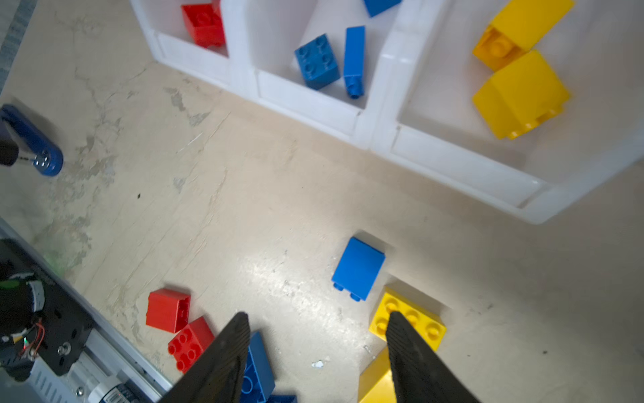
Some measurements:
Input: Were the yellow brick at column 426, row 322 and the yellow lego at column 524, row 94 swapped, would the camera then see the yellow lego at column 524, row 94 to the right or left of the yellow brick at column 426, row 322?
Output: left
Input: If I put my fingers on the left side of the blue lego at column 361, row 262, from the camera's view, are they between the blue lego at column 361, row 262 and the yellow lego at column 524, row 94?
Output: no
